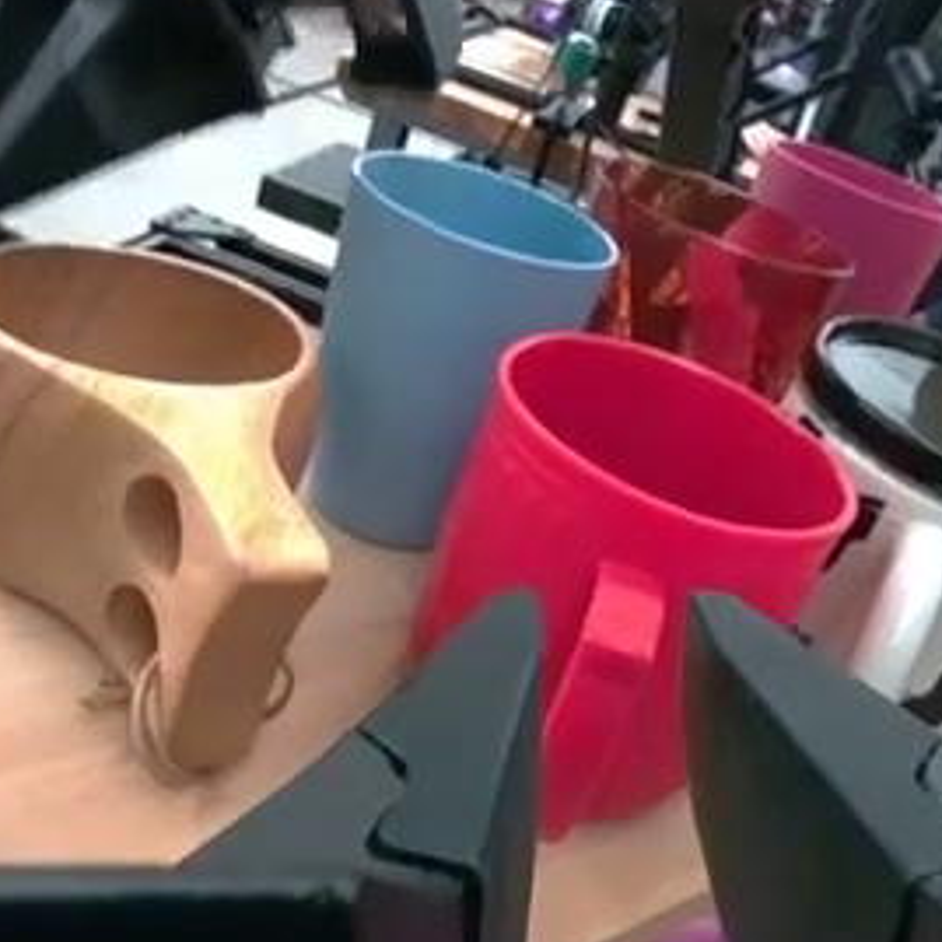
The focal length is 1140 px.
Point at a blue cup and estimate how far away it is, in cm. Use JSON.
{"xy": [474, 260], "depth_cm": 28.5}
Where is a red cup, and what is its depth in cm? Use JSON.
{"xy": [600, 516], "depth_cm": 22.0}
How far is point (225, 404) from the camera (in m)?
0.239
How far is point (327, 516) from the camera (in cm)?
34.1
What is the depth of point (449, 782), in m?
0.067
